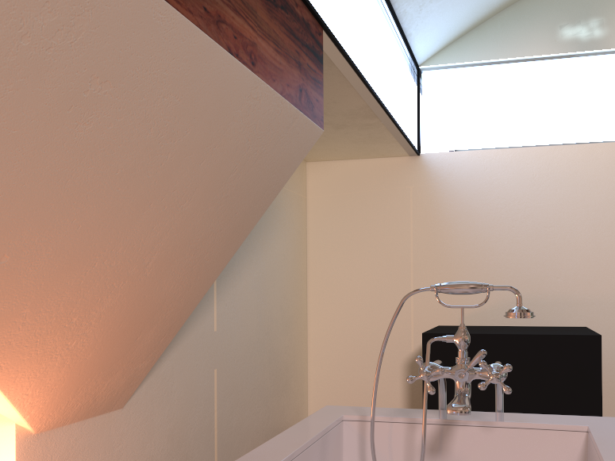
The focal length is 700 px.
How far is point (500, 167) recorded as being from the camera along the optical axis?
4.67 meters

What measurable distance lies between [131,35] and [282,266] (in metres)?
3.14

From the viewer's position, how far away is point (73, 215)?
1580 millimetres

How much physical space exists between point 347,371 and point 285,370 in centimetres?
58

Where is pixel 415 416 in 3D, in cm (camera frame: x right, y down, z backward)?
(29, 50, -185)

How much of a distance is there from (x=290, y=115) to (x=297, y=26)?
30 centimetres

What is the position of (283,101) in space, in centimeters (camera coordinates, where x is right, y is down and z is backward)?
(-7, -37, -209)

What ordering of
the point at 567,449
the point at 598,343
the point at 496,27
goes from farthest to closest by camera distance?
the point at 496,27
the point at 598,343
the point at 567,449

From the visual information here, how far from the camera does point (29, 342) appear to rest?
1.77 meters

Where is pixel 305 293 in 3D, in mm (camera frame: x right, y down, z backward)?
(-17, 447, -4921)

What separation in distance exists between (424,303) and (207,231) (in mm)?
2783

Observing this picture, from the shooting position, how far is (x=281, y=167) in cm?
238

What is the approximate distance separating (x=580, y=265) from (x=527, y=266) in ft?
1.07

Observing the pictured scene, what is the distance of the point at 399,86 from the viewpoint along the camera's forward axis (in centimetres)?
439

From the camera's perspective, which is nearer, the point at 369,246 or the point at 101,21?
the point at 101,21

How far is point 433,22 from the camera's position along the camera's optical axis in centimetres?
442

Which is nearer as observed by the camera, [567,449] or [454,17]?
[567,449]

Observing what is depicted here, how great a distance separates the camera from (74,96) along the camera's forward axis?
4.44 feet

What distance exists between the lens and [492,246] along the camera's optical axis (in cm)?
463

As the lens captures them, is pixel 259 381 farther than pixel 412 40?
No

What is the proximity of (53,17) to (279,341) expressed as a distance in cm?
335

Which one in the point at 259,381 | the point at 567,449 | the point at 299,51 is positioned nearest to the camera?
the point at 567,449

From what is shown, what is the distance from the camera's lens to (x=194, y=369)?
321 cm
